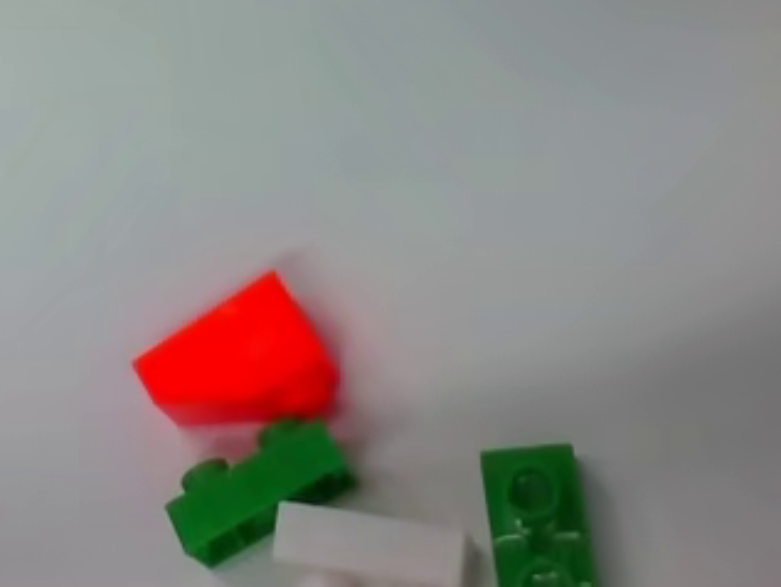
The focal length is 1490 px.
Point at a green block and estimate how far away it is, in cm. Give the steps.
Location: (535, 575)
Edges: (494, 556), (591, 542)
Apparent size = √((591 - 494)² + (556 - 542)²) = 98 px
Physical size ≈ 1.5 cm
Distance from the camera = focal length · physical size / apparent size = 1490 · 1.5 / 98 = 22.8 cm
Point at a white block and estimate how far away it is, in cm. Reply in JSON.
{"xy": [370, 556], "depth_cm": 24.5}
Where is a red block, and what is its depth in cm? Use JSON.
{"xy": [235, 353], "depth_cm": 26.7}
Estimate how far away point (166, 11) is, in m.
0.319
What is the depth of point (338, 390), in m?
0.271
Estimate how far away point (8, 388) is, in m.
0.291
